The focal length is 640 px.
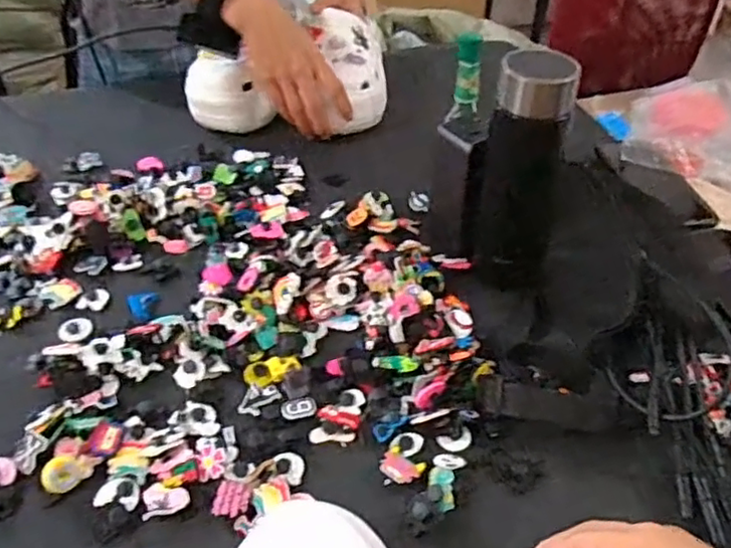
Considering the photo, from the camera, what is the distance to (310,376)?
20.46 inches

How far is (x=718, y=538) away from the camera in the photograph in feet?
1.353

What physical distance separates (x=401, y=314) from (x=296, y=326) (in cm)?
9.0

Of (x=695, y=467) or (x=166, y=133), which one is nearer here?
(x=695, y=467)

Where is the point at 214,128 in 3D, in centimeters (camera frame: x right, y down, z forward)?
(-18.7, -18.1, 80.9)

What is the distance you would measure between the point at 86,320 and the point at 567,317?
41.5 centimetres

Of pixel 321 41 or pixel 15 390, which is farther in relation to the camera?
pixel 321 41

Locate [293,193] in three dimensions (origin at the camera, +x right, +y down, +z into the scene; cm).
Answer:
(-7.9, -8.8, 71.2)

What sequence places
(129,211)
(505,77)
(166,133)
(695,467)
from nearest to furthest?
1. (695,467)
2. (505,77)
3. (129,211)
4. (166,133)

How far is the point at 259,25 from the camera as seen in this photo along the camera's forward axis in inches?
27.46

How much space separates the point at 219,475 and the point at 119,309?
0.206 meters

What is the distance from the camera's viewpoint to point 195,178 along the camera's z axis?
0.721m

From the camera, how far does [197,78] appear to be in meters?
0.781

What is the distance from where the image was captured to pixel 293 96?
0.744m

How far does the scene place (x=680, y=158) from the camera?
0.741 metres

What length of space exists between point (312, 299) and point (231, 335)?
0.076 metres

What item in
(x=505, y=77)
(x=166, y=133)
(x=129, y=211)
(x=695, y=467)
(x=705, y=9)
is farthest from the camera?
(x=705, y=9)

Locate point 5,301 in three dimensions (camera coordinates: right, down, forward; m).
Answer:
(-0.322, 0.024, 0.586)

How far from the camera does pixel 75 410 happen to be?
48.6 centimetres

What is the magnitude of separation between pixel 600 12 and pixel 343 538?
157.6 cm

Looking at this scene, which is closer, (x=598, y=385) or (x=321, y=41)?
(x=598, y=385)

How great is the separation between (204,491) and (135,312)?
19.6 cm

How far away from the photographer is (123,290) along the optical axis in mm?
600
